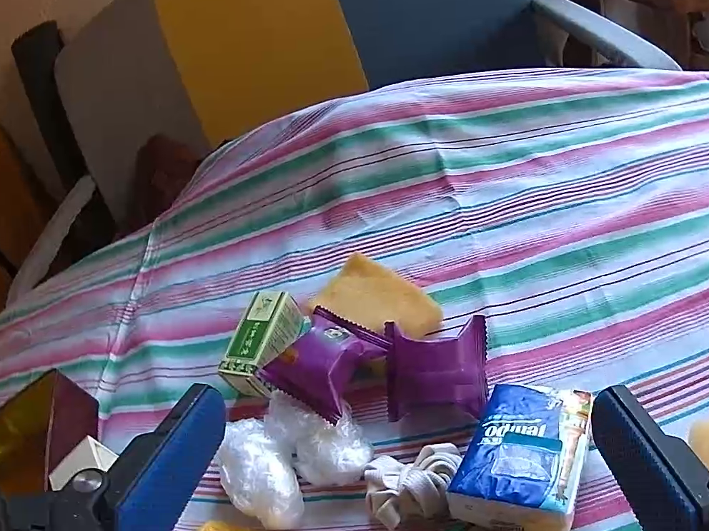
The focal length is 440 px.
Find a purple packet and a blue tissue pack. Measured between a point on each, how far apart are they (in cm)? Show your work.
Purple packet: at (429, 372), depth: about 23.3 cm
Blue tissue pack: at (519, 472), depth: about 16.5 cm
Difference across the image: about 4.5 cm
Depth difference = 23.3 - 16.5 = 6.8 cm
Total distance = sqrt(difference across the image^2 + depth difference^2) = sqrt(4.5^2 + 6.8^2) = 8.2 cm
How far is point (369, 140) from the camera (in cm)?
40.6
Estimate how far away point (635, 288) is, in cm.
25.9
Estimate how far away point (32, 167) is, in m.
1.099
